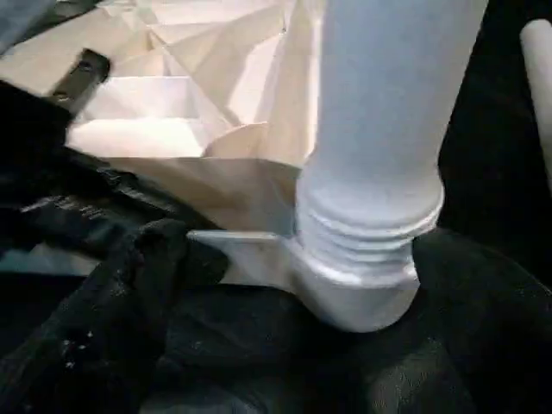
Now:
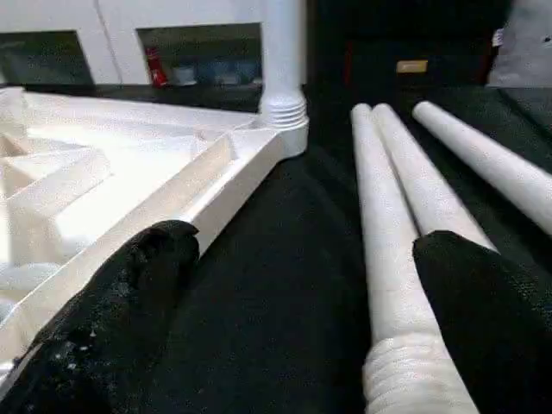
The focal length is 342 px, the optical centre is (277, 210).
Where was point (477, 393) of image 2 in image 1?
on the gripper
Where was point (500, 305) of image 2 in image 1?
on the gripper
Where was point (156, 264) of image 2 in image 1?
on the gripper
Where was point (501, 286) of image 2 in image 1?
on the gripper
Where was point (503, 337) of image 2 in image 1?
on the gripper
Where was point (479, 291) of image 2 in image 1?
on the gripper
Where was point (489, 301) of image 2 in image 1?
on the gripper
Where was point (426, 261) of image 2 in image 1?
on the gripper
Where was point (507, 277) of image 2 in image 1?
on the gripper
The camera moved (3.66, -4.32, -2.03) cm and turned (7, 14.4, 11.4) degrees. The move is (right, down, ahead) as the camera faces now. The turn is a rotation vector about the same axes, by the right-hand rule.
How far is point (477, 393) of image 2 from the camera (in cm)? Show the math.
Match in image 1: it moves with the camera, so can't triangulate
Estimated depth ≈ 7.3 cm
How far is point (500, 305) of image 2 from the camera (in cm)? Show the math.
Match in image 1: it moves with the camera, so can't triangulate
Estimated depth ≈ 6.8 cm
